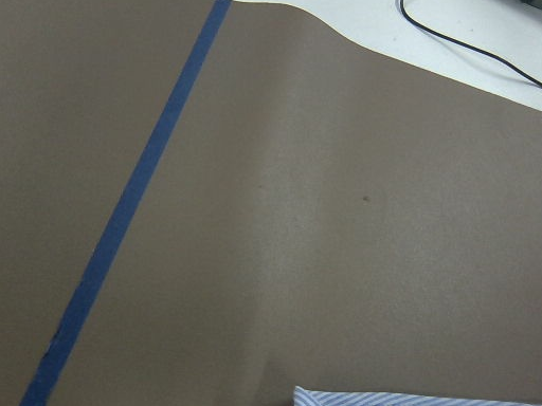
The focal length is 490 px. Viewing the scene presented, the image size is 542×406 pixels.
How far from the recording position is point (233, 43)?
0.315 metres

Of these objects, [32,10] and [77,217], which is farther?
[32,10]

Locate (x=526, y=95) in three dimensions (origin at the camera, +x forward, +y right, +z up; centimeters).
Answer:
(51.8, 26.2, 11.0)

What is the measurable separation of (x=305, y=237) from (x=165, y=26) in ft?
0.530

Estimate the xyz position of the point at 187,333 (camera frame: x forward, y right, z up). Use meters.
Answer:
(0.224, -0.038, -0.060)

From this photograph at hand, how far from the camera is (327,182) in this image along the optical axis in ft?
0.922

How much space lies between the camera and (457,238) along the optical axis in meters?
0.282

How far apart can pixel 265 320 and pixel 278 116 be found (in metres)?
0.124

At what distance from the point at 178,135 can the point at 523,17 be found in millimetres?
490

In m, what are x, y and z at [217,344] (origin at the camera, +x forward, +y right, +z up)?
(0.224, -0.025, -0.065)

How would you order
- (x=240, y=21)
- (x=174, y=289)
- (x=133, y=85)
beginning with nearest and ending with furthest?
(x=174, y=289)
(x=133, y=85)
(x=240, y=21)

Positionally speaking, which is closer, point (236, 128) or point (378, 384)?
point (378, 384)

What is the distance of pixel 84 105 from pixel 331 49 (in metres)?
0.163

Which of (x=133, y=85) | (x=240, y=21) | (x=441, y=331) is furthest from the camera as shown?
(x=240, y=21)

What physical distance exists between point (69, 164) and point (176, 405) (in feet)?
0.432

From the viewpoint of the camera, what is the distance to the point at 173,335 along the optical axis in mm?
222

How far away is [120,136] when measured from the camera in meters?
0.265

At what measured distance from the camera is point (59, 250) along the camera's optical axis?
9.01 inches

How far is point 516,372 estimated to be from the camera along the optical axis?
0.251 metres

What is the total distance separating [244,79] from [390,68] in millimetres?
103

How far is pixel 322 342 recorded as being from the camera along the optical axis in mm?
236

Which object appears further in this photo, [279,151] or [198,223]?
[279,151]

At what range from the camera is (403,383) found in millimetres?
236
